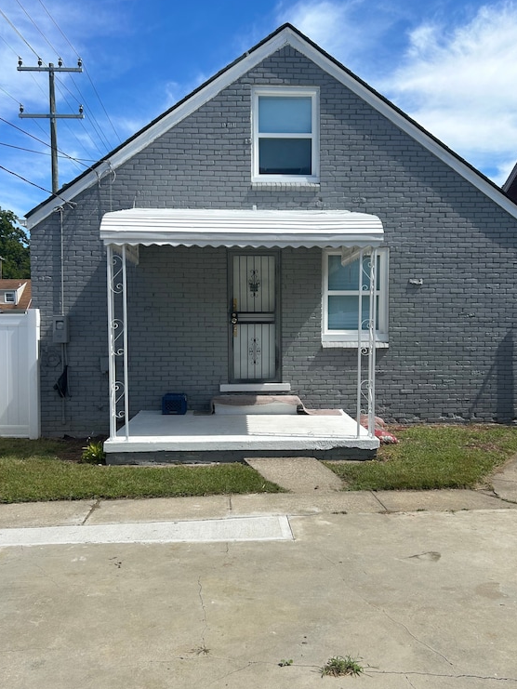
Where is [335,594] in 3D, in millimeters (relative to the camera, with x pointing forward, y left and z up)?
(4102, -517, -1686)

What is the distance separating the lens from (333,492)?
6.55m

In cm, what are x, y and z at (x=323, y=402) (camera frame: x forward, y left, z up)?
(978, -103, -92)

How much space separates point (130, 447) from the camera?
7.51 m

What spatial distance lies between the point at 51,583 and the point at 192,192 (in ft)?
21.5

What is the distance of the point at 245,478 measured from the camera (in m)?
6.87

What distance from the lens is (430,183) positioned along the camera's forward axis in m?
9.73

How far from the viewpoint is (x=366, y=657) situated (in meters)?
3.31

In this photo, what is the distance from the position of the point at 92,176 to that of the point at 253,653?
7.72 m

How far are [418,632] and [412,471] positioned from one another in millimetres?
3600

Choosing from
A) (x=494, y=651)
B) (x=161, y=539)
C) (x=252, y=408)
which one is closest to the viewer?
(x=494, y=651)

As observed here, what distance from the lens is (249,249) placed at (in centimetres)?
963

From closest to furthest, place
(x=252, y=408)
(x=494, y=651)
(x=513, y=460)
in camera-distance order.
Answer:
(x=494, y=651) → (x=513, y=460) → (x=252, y=408)

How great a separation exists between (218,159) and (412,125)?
3.05 meters

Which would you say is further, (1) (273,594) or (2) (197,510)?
(2) (197,510)

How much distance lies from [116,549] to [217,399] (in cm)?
458

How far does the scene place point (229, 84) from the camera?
9463 mm

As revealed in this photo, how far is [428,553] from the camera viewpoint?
484 centimetres

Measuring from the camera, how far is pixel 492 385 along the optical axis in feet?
32.5

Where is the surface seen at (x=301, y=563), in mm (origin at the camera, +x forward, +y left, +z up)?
(4664, -331, -1672)

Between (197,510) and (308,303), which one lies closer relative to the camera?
(197,510)

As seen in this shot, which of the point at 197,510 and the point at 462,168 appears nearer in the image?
the point at 197,510

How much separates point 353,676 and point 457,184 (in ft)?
27.2
